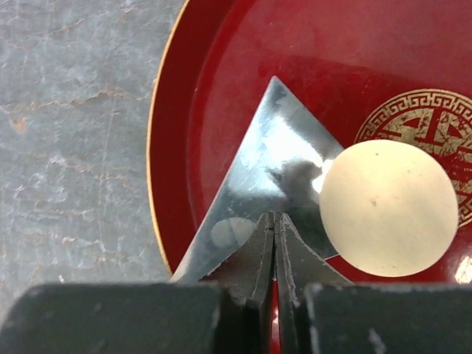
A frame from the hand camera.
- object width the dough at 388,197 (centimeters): 5.1
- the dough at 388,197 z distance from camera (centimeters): 13.5
